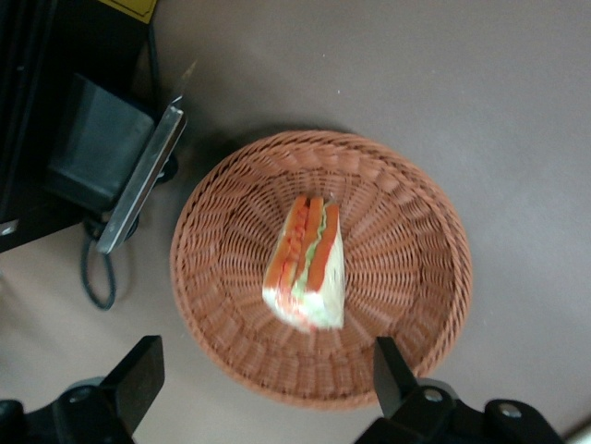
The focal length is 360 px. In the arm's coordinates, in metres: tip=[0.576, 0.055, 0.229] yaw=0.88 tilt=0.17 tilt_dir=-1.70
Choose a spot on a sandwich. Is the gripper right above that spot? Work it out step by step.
Sandwich: pixel (307, 264)
Spot straight below the gripper: (305, 248)
Error right in the image ≈ 0.003 m
Error up in the image ≈ -0.008 m
Image right, in the arm's axes = (cos(yaw), sin(yaw)) = (cos(0.88), sin(0.88)) = (0.637, 0.771)
Image up, in the arm's axes = (-sin(yaw), cos(yaw)) = (-0.771, 0.637)
Move = error right × image right + error up × image up = 0.003 × (0.637, 0.771) + (-0.008) × (-0.771, 0.637) = (0.008, -0.003) m
New position = tip + move = (0.576, 0.055) + (0.008, -0.003) = (0.584, 0.052) m
Distance to move = √(0.008² + (-0.003)²) = 0.009 m
Lined up (within 0.02 m)? 0.009 < 0.02, so yes
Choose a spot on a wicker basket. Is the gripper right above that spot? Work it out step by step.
Wicker basket: pixel (420, 232)
Spot straight below the gripper: (305, 248)
Error right in the image ≈ 0.106 m
Error up in the image ≈ -0.006 m (as if seen from straight overhead; perspective puts the point's pixel above the landing spot)
Image right, in the arm's axes = (cos(yaw), sin(yaw)) = (cos(0.88), sin(0.88)) = (0.637, 0.771)
Image up, in the arm's axes = (-sin(yaw), cos(yaw)) = (-0.771, 0.637)
Move = error right × image right + error up × image up = 0.106 × (0.637, 0.771) + (-0.006) × (-0.771, 0.637) = (0.072, 0.078) m
New position = tip + move = (0.576, 0.055) + (0.072, 0.078) = (0.648, 0.133) m
Distance to move = √(0.072² + 0.078²) = 0.106 m
Lined up (within 0.02 m)? 0.106 ≥ 0.02, so no
